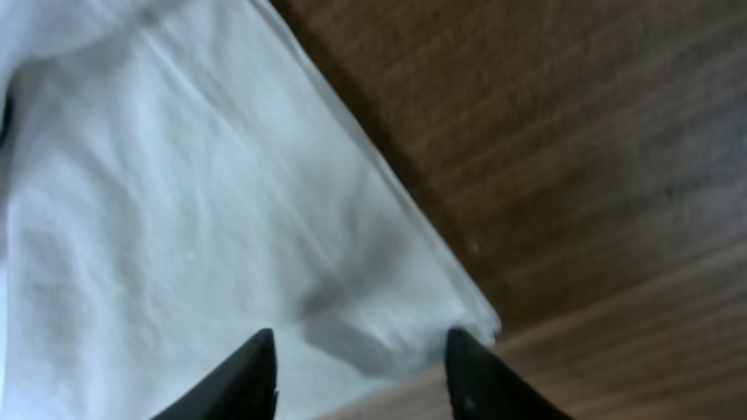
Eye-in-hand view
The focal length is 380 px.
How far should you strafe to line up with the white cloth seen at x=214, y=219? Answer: 0.043 meters left.
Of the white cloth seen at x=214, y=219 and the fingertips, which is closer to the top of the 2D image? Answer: The white cloth seen at x=214, y=219.
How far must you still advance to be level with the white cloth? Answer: About 0.022 meters.
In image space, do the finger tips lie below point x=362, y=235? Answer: Yes.
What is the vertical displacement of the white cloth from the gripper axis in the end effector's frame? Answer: 0.025 meters up.
